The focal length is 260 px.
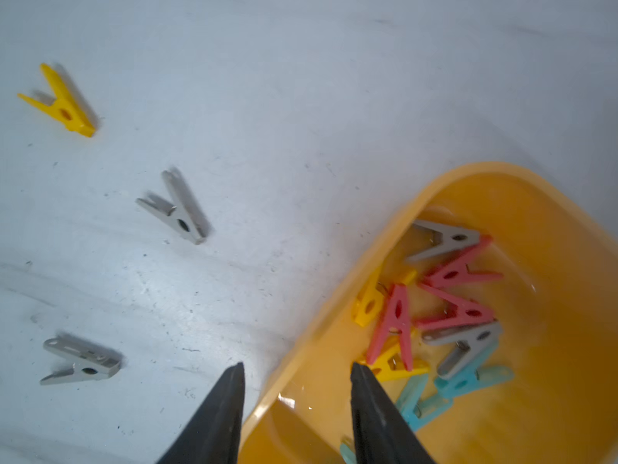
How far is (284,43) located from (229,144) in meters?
0.084

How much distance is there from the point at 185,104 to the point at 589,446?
1.089ft

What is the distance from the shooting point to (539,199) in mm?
150

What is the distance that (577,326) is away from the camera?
0.601 feet

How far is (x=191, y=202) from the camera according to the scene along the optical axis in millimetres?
198

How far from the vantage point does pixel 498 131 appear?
0.208m

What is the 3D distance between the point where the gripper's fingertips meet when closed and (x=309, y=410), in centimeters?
13.4

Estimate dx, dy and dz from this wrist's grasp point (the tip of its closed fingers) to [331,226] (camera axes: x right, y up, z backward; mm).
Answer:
(20, 55, -108)

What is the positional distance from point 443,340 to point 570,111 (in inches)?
7.61

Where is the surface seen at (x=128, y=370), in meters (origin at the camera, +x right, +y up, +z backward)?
(-0.141, -0.101, -0.197)

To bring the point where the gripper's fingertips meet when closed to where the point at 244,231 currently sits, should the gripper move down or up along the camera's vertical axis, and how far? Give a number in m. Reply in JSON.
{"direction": "up", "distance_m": 0.051}

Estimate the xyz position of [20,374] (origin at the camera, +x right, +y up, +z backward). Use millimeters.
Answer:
(-227, -104, -194)

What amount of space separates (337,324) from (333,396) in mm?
53

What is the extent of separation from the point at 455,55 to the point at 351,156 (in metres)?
0.110

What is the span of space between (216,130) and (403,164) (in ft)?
0.483

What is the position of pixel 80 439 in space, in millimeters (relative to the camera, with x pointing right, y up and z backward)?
(-180, -152, -196)

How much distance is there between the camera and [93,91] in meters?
0.195

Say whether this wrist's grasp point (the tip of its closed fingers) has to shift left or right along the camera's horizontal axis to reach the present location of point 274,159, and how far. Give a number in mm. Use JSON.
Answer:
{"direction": "left", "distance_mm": 24}

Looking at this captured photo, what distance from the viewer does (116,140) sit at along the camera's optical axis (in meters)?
0.196

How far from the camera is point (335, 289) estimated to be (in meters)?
0.202

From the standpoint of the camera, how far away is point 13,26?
0.632 feet

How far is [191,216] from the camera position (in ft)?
0.644
